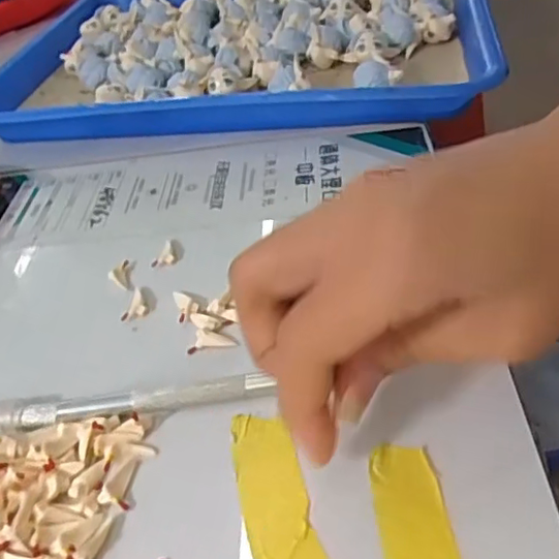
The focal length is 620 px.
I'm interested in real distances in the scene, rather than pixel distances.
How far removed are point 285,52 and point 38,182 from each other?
0.174m

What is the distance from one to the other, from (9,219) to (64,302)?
8.8 centimetres

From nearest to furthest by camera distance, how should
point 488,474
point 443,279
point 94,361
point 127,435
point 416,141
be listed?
point 443,279 < point 488,474 < point 127,435 < point 94,361 < point 416,141

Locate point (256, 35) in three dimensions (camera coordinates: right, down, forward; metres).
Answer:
(-0.016, -0.168, 0.406)

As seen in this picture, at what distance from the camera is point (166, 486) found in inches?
8.17

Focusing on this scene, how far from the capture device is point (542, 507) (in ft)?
0.599

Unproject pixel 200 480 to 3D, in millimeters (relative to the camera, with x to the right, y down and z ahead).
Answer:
(-25, 63, 207)

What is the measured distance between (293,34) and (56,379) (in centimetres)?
26.9

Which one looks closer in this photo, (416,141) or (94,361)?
(94,361)

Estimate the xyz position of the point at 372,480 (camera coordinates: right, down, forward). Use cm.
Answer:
(2.8, 6.0, 19.6)

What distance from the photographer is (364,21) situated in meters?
0.392

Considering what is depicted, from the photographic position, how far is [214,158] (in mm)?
344

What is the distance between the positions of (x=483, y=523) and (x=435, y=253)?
0.083 meters

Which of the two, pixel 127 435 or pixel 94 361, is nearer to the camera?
pixel 127 435

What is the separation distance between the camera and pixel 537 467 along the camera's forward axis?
0.621 ft

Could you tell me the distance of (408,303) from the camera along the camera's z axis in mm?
154

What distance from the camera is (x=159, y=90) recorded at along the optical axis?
0.364 m

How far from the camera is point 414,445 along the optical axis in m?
0.203

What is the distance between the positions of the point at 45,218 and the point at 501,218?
251mm

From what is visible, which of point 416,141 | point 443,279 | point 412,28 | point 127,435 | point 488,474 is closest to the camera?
point 443,279

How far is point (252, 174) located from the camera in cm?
32.8

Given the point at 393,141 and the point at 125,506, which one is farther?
the point at 393,141
